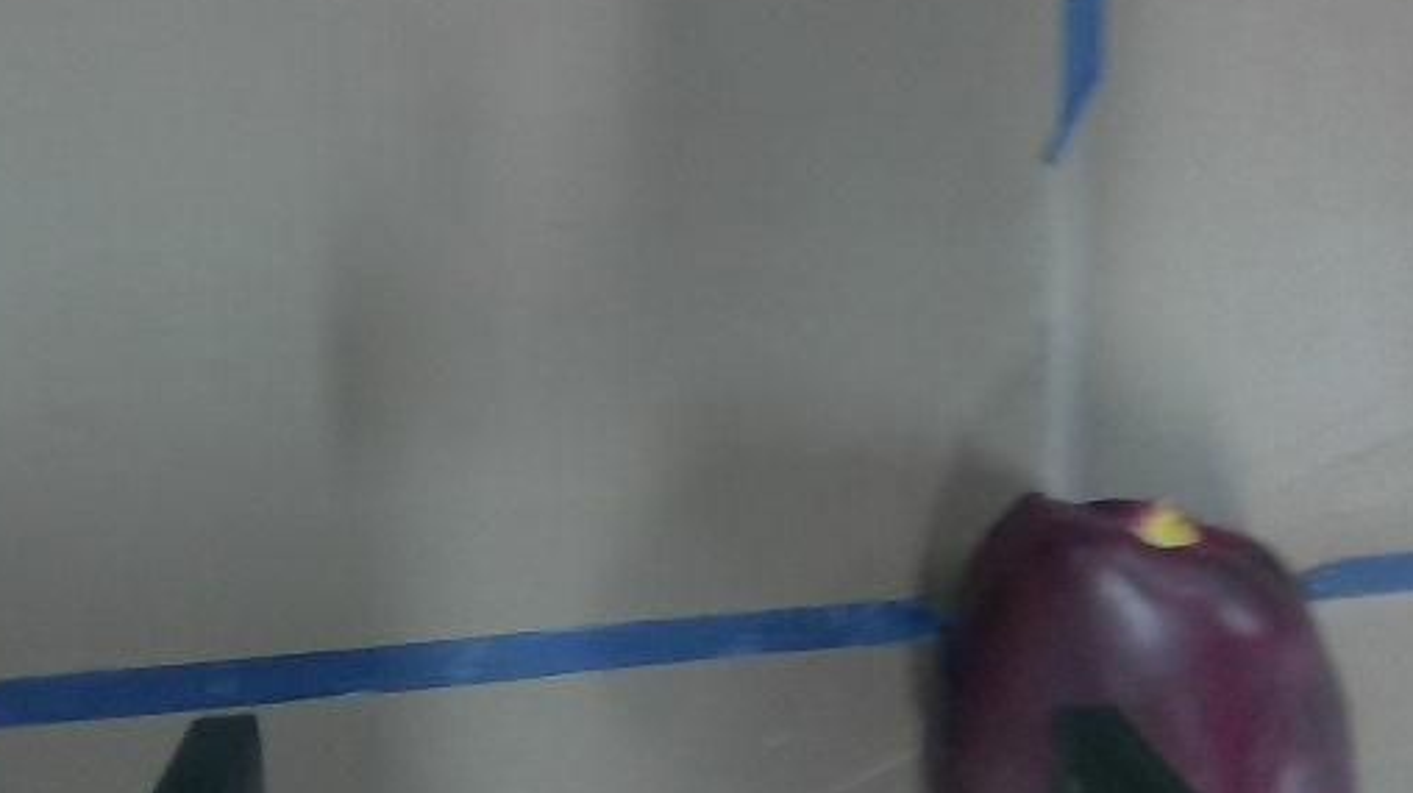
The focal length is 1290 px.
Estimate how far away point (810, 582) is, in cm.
27.8
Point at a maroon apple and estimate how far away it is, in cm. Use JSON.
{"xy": [1130, 605], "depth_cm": 25.3}
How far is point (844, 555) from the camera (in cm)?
27.9
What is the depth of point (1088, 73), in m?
0.277
